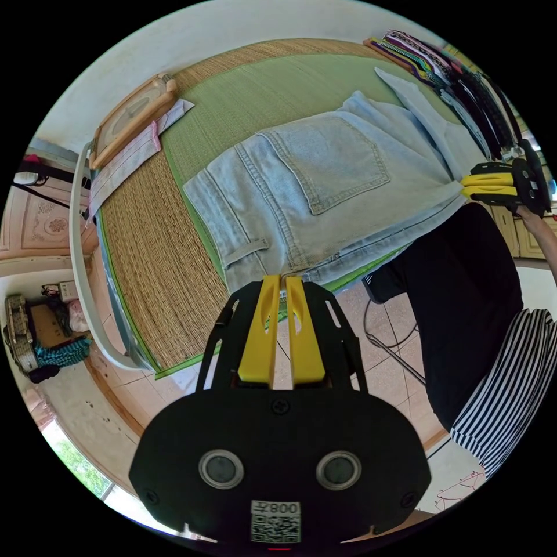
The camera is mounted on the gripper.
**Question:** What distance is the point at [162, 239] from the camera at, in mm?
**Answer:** 250 mm

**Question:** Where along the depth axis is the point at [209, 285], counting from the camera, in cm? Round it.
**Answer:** 25 cm

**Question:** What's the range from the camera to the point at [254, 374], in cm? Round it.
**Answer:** 6 cm

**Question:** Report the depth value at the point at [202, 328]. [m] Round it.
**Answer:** 0.26 m

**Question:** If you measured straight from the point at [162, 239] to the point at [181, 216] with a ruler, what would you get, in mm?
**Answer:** 58 mm

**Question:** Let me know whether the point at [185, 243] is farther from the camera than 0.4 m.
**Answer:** no

